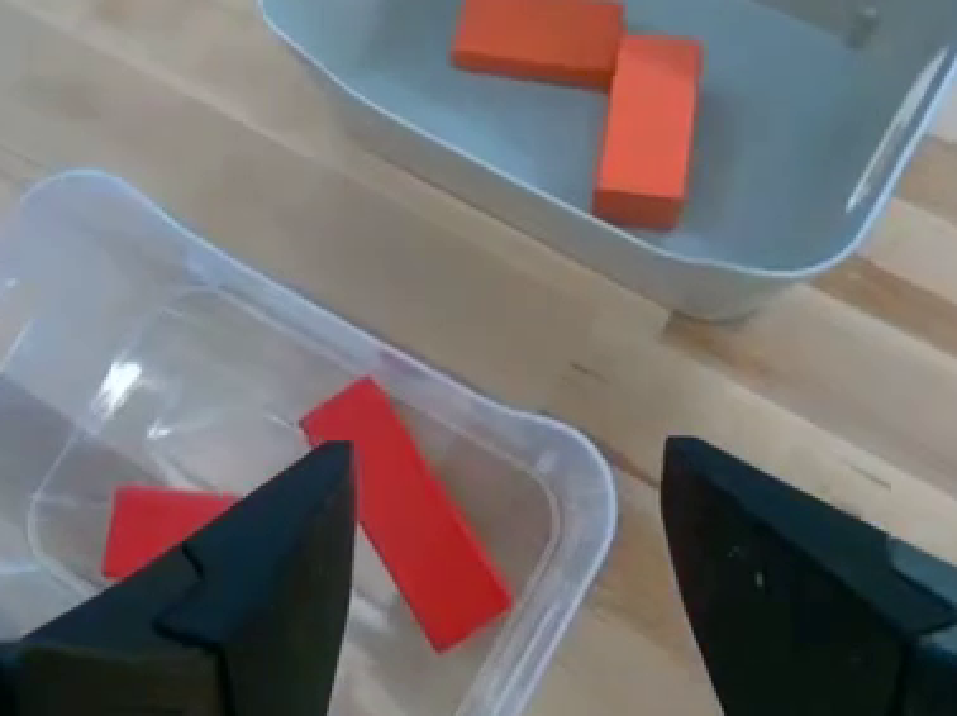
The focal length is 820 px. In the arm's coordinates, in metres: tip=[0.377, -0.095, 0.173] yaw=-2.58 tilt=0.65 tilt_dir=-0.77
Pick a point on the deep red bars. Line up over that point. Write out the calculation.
Deep red bars: pixel (401, 507)
Going straight down, the gripper lands at: (563, 522)
Gap right in the image ≈ -0.051 m
Gap up in the image ≈ 0.004 m
Image right, in the arm's axes = (cos(yaw), sin(yaw)) = (cos(-2.58), sin(-2.58)) = (-0.846, -0.533)
Image up, in the arm's axes = (-sin(yaw), cos(yaw)) = (0.533, -0.846)
Move = gap right × image right + gap up × image up = -0.051 × (-0.846, -0.533) + 0.004 × (0.533, -0.846) = (0.045, 0.024) m
Goal = tip + move = (0.377, -0.095) + (0.045, 0.024) = (0.422, -0.071) m
Distance to move = √(0.045² + 0.024²) = 0.051 m
Lined up to begin with (within 0.02 m)? 0.051 ≥ 0.02, so no
